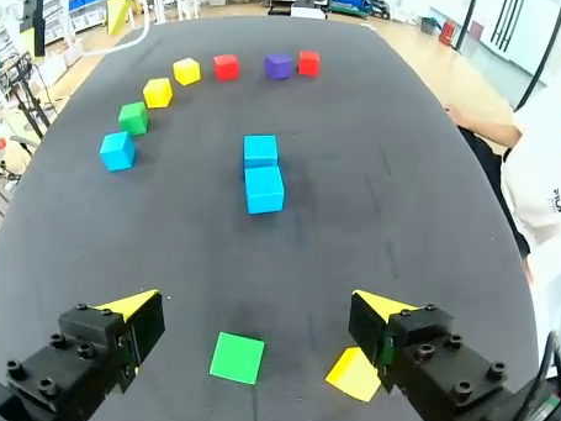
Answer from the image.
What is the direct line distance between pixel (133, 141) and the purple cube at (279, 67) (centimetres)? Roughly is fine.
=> 23 centimetres
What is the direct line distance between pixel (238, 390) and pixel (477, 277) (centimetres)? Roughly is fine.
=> 25 centimetres
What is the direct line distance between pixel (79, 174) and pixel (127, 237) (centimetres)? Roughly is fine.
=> 13 centimetres
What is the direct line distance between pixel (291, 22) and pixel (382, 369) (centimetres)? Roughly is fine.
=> 68 centimetres
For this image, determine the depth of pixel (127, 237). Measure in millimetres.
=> 210 millimetres
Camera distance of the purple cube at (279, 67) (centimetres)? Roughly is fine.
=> 34 centimetres
